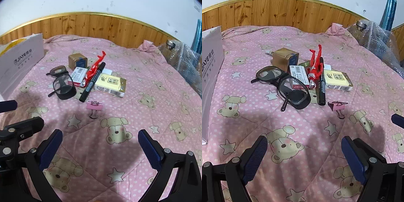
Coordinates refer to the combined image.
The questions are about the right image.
range the spot at pixel (374, 139) to the white-and-red carton @ (299, 76): 21.8 cm
sensor-to-white-and-red carton @ (299, 76) distance: 25.1 cm
the spot at pixel (374, 139) vs the spot at pixel (231, 49) farther: the spot at pixel (231, 49)
